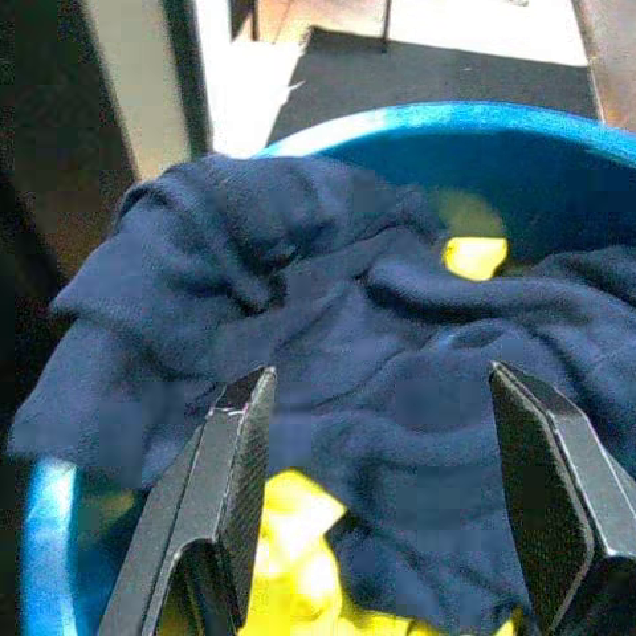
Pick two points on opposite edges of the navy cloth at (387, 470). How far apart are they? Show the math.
Actual span ≈ 13.8 cm
Opposite edges: (356, 599), (439, 260)
Span in pixels = √((439 − 356)² + (599 − 260)²) = 349 px
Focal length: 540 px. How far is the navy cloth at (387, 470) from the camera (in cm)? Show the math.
Depth = focal length × actual span / span in pixels = 540 × 13.8 / 349 = 21.4 cm
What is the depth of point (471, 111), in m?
0.252
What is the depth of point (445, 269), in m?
0.232
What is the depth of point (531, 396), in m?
0.088
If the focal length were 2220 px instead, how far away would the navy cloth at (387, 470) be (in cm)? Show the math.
Depth = focal length × actual span / span in pixels = 2220 × 13.8 / 349 = 87.8 cm
